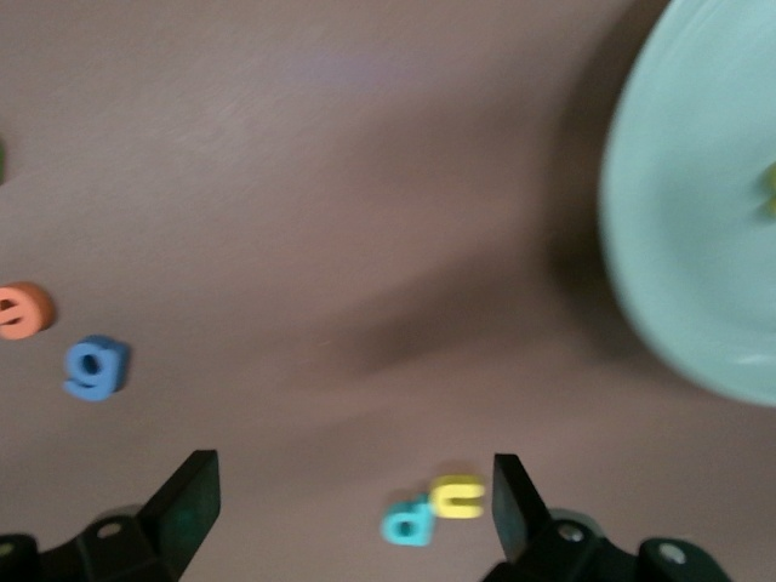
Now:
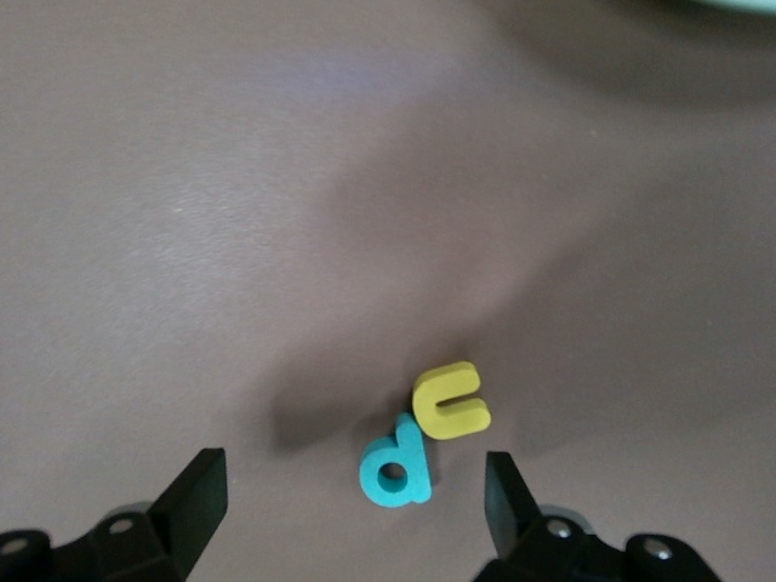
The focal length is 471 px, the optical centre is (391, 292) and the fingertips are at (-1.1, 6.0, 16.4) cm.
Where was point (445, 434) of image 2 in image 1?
[449, 515]
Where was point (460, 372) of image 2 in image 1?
[469, 486]
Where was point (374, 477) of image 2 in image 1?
[390, 526]
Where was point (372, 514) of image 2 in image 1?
[383, 547]
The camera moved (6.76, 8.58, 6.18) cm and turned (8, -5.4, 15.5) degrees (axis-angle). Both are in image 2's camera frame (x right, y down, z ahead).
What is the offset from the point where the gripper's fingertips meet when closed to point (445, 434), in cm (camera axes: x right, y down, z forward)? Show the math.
Same point in image 1: (449, 515)
Lens distortion: small
Corrected for the turn = (449, 515) rotated by (-8, 5.4, -15.5) degrees = (574, 574)
Parallax in y = 574 − 434 = 140 px
Pixels from centre = 574 − 292 = 282 px
Depth = (focal length × move down − pixels from centre × move ahead) ÷ parallax = (471 × 8.58 − 282 × 6.18) ÷ 140 = (4041.18 − 1742.76) ÷ 140 = 2298.42 ÷ 140 = 16.4 cm
Right of the camera = (x − centre x) × depth ÷ focal length = (445 − 391) × 16.4 ÷ 471 = 1.9 cm
Down from the camera = (y − centre y) × depth ÷ focal length = (434 − 292) × 16.4 ÷ 471 = 4.9 cm
Offset = (right, down, depth) − fingertips = (1.9, 4.9, 16.4) − (-1.1, 6.0, 16.4) = (3.0, -1.1, 0.0) cm
Is that point where the fingertips would close? maybe
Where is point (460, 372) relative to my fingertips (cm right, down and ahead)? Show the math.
Same point in image 1: (469, 486)
Lens distortion: small
Corrected for the turn = (469, 486) rotated by (-8, 5.4, -15.5) degrees = (586, 536)
Parallax in y = 536 − 372 = 164 px
Pixels from centre = 536 − 292 = 244 px
Depth = (focal length × move down − pixels from centre × move ahead) ÷ parallax = (471 × 8.58 − 244 × 6.18) ÷ 164 = (4041.18 − 1507.92) ÷ 164 = 2533.26 ÷ 164 = 15.4 cm
Right of the camera = (x − centre x) × depth ÷ focal length = (460 − 391) × 15.4 ÷ 471 = 2.3 cm
Down from the camera = (y − centre y) × depth ÷ focal length = (372 − 292) × 15.4 ÷ 471 = 2.6 cm
Offset = (right, down, depth) − fingertips = (2.3, 2.6, 15.4) − (-1.1, 6.0, 16.4) = (3.4, -3.4, -1.0) cm
Is that point where the fingertips would close? no
